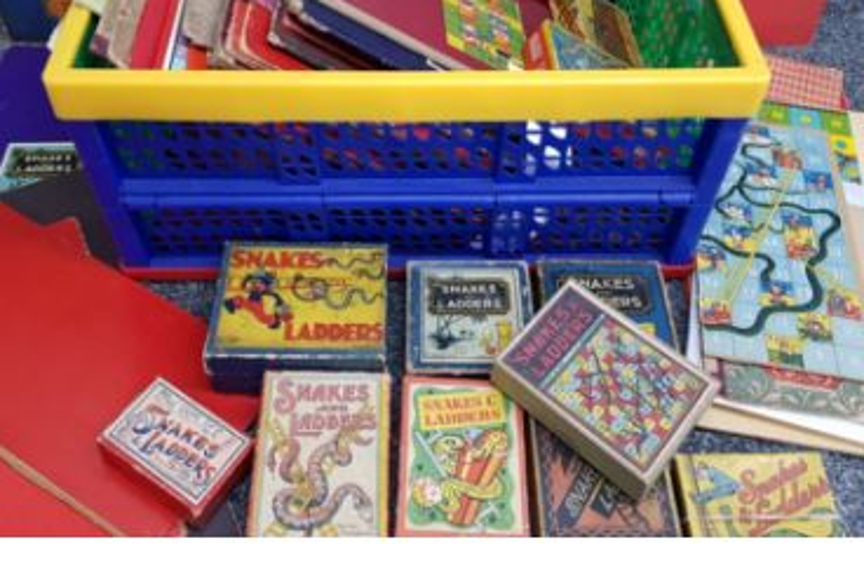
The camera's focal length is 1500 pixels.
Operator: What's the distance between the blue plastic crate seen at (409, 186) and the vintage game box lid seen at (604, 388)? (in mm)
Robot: ~191 mm.
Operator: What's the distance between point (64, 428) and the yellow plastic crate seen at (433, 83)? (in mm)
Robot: ~341 mm.
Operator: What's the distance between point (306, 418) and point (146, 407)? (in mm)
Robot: ~107 mm.
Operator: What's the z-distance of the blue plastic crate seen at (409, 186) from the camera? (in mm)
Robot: ~1039 mm.
